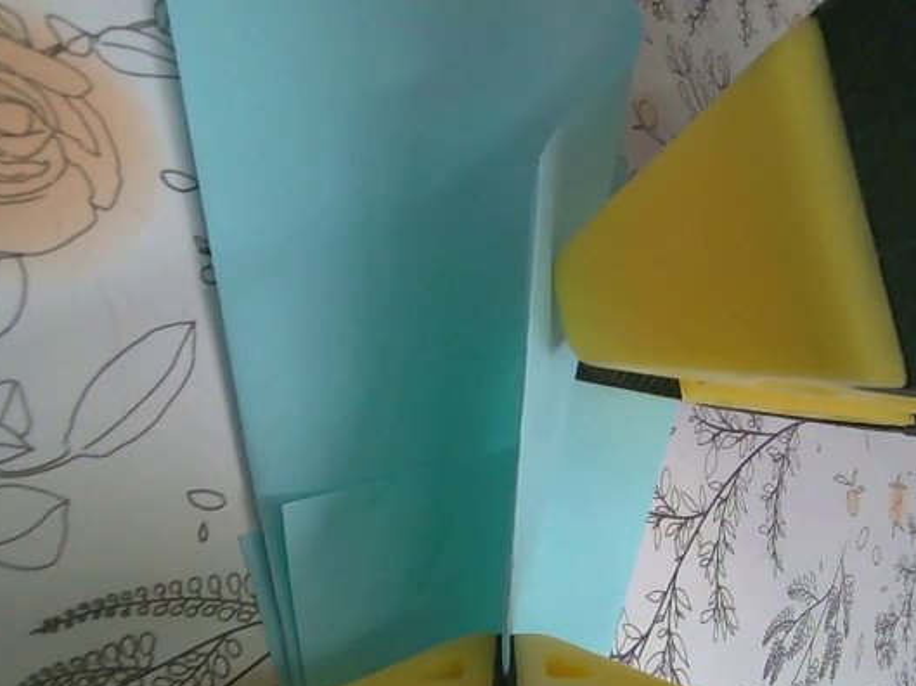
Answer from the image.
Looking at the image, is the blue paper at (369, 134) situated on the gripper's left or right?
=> left
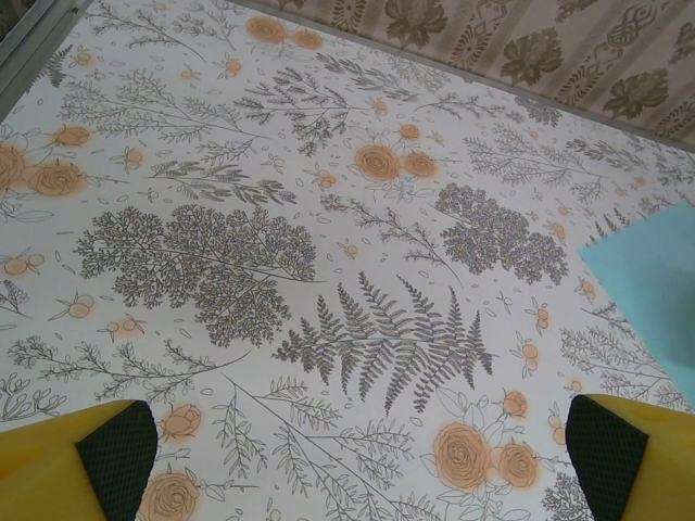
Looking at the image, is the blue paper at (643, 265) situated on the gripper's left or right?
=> right
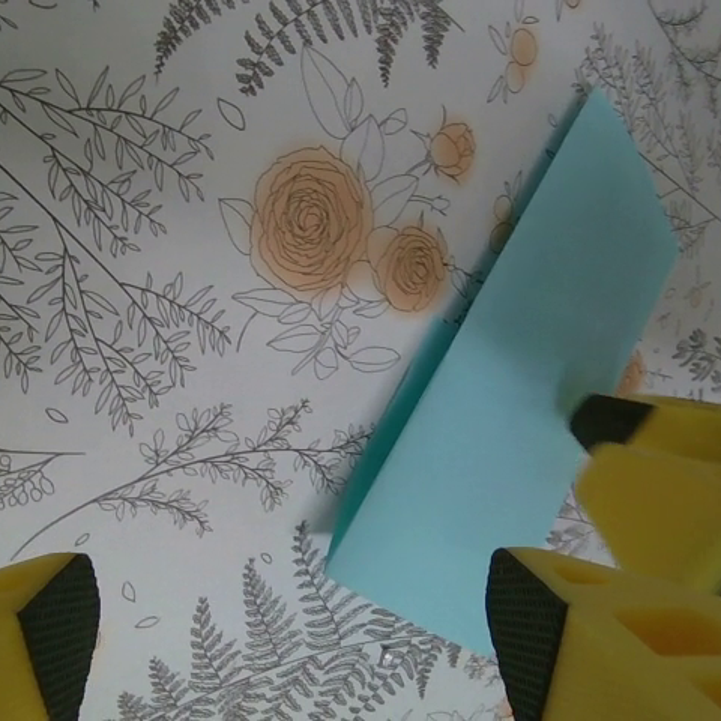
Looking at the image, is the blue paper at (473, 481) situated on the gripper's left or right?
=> right
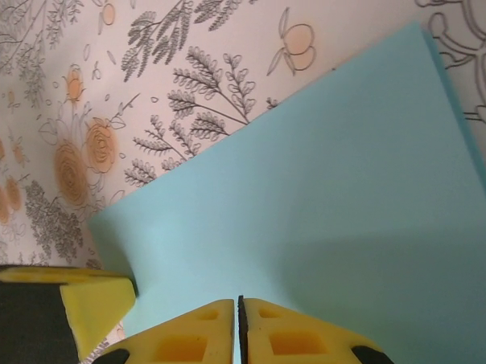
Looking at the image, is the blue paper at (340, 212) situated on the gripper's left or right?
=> right
